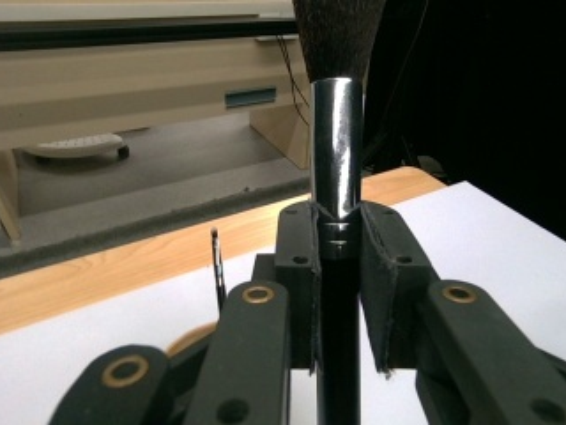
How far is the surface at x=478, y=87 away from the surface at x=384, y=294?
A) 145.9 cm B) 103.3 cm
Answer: A
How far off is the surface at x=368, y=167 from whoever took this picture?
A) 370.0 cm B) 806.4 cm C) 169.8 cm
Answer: C
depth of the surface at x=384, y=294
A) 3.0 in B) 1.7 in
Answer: A
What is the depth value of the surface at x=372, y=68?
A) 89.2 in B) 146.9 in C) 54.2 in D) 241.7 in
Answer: C
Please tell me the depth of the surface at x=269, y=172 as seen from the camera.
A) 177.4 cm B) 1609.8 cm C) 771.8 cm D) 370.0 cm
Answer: A
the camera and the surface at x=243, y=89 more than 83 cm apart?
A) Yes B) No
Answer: A
